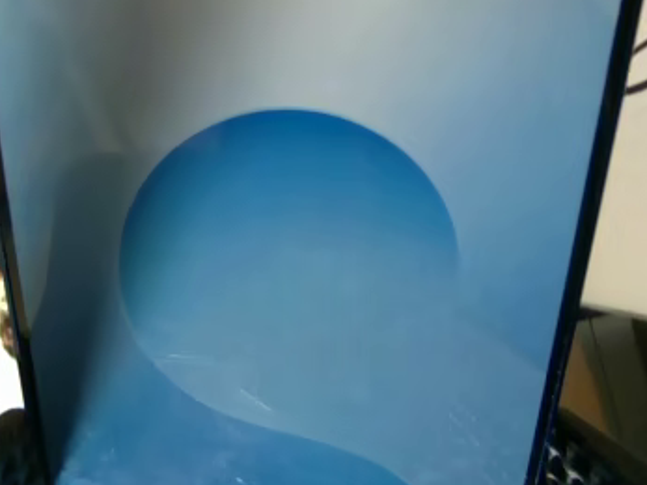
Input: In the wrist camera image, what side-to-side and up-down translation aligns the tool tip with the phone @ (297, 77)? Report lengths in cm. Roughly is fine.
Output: 0 centimeters to the right and 6 centimeters up.
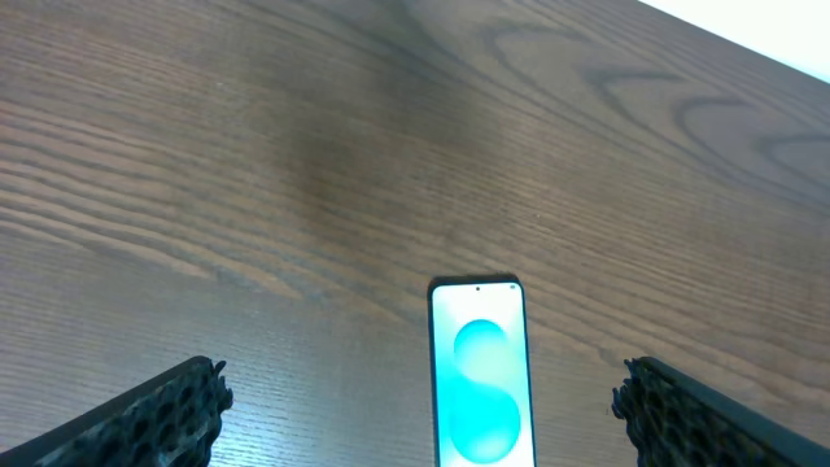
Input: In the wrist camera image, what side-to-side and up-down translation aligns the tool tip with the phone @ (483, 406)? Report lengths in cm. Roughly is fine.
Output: 5 centimeters to the right and 17 centimeters down.
